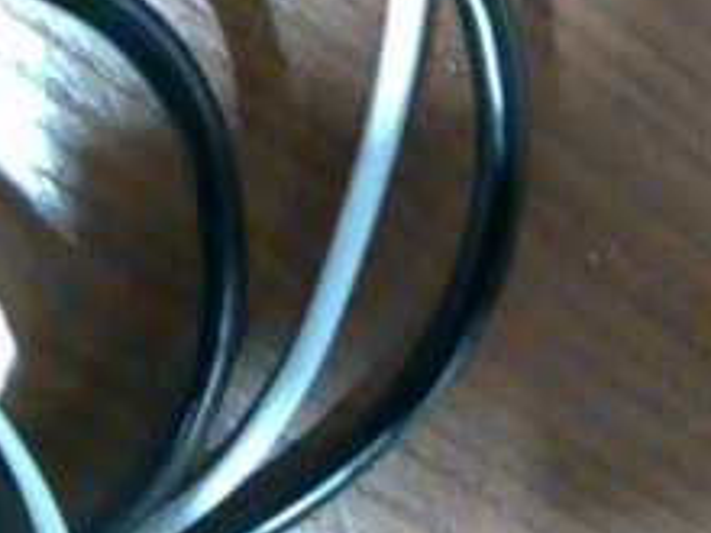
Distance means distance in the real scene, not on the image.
(1) Say how far the spot at 525,285 is from the spot at 470,402.
Solution: around 1.3 centimetres
(2) Length of the straight line joining the spot at 463,292 and the spot at 528,360?
Solution: around 1.1 centimetres
(3) If I drew a straight line from the spot at 667,386 to the spot at 192,179, how long would it be?
Solution: around 5.1 centimetres
(4) Please tell me the depth of the spot at 253,528 as seen from the camera.
Solution: around 10.3 centimetres
(5) Give the depth of the spot at 470,402 relative to the camera.
Solution: around 10.4 centimetres
(6) Quick sanity check: the spot at 463,292 more than 6 centimetres out from the camera? Answer yes or no.
Solution: yes
(7) What depth does the camera see the spot at 525,285 at?
Solution: around 10.1 centimetres
(8) What's the range from the camera to the spot at 667,386?
Solution: around 10.4 centimetres
